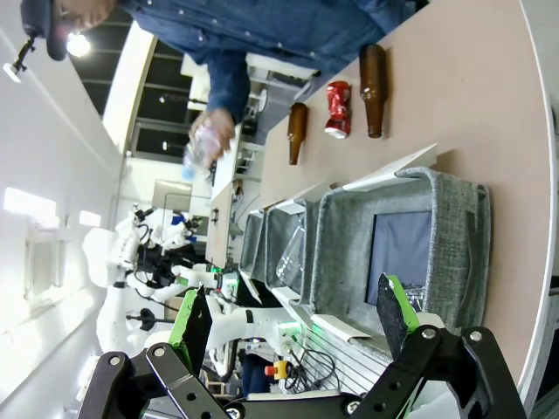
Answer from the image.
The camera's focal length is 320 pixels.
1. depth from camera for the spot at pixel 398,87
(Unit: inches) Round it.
The depth is 21 in.
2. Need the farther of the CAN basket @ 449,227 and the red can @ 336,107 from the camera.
Looks like the red can.
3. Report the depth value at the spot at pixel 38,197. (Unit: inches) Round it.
I'd say 85 in.
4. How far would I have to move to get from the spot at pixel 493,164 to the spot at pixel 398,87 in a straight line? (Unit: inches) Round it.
roughly 11 in
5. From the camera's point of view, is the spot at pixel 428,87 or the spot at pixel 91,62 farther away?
That's the spot at pixel 91,62.
